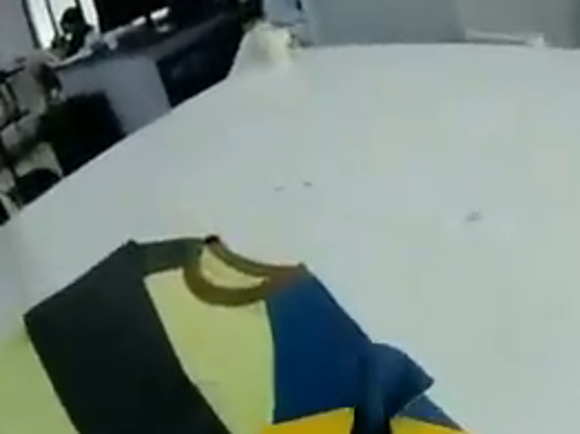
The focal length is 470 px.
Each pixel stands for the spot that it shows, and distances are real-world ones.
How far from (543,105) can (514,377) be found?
0.46 metres

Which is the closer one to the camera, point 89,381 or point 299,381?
point 299,381

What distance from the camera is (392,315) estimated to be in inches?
13.53

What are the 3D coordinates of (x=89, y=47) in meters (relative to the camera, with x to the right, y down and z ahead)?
(-1.284, -1.025, 2.602)

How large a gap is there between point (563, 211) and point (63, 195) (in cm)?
73.1

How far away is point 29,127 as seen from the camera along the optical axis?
3.95 metres

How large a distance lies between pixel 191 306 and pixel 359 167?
262mm

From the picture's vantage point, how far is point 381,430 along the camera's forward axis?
0.10m

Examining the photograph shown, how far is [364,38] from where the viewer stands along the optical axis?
3.868 feet

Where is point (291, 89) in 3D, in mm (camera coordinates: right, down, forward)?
(-1, -241, 869)

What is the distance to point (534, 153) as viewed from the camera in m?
0.47

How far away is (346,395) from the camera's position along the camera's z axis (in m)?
0.29

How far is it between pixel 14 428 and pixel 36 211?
461 mm

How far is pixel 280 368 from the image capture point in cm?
32.5

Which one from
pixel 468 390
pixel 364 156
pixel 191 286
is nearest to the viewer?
pixel 468 390

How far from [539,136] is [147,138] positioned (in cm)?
67.0

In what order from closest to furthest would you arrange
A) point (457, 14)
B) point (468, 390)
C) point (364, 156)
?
1. point (468, 390)
2. point (364, 156)
3. point (457, 14)

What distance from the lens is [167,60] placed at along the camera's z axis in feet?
7.16

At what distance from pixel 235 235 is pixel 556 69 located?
1.974 feet

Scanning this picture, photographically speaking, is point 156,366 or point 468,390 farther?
point 156,366

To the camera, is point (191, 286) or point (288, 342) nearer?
point (288, 342)

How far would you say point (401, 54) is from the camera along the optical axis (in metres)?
0.92

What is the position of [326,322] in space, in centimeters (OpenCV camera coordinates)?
(2.7, 8.0, 34.8)
